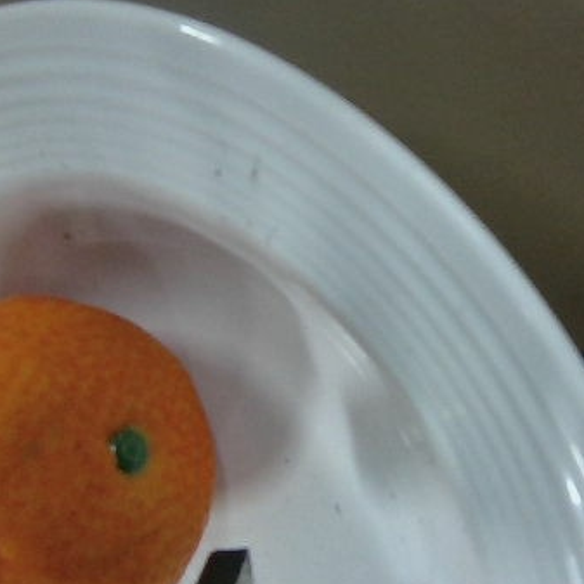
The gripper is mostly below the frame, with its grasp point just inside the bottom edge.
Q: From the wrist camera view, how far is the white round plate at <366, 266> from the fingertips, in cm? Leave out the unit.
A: 7.4
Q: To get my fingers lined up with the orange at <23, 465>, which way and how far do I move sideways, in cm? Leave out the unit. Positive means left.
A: +7.2
